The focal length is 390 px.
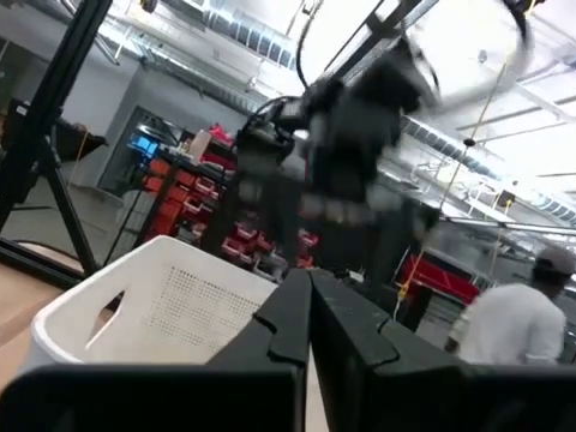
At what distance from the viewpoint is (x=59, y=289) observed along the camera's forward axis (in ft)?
2.189

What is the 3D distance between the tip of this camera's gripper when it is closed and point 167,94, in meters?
5.339

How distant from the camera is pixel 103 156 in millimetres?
4914

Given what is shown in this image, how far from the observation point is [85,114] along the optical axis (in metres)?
4.850

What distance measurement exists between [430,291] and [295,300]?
9.058ft

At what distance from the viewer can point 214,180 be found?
8.351ft

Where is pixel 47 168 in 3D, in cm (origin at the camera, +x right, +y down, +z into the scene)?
(-44.2, -8.7, 68.5)

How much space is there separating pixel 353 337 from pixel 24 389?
48 millimetres

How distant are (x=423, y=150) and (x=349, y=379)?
477.4cm

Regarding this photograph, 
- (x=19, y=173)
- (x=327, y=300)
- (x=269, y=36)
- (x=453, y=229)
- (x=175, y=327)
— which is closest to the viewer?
(x=327, y=300)

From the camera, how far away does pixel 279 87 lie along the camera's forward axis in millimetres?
4572

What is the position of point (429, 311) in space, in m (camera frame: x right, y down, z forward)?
(0.932, 0.635, 2.620)

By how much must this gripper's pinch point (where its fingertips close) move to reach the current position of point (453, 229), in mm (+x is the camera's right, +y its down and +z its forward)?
(2028, 152, 4790)

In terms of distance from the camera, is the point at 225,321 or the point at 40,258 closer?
the point at 225,321

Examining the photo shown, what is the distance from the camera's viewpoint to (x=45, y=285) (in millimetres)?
660

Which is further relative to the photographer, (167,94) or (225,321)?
(167,94)

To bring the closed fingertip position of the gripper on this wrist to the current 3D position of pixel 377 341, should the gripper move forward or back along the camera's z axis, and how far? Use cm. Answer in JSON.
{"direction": "back", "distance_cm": 4.5}

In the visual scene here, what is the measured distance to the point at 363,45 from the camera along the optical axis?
7.804ft

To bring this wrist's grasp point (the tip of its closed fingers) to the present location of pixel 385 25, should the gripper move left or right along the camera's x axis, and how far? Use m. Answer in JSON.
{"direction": "right", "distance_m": 0.527}

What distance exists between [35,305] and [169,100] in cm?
482.1

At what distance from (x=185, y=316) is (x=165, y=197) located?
2333 millimetres

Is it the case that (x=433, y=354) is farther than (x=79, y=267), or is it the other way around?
(x=79, y=267)

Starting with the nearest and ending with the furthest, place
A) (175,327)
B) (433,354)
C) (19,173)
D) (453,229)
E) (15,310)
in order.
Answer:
(433,354), (175,327), (15,310), (19,173), (453,229)

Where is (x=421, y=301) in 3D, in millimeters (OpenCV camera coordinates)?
(896, 579, 2655)

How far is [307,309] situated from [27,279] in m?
0.736

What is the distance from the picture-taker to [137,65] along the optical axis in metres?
4.904

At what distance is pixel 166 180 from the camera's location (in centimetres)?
259.3
